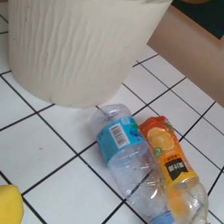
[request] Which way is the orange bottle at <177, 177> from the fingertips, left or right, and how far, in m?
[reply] 0.043 m right.
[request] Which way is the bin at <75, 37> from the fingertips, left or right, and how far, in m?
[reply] 0.097 m left.
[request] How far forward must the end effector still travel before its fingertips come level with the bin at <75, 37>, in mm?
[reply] 282 mm.
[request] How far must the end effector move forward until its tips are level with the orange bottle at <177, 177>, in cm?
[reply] 22.7 cm.
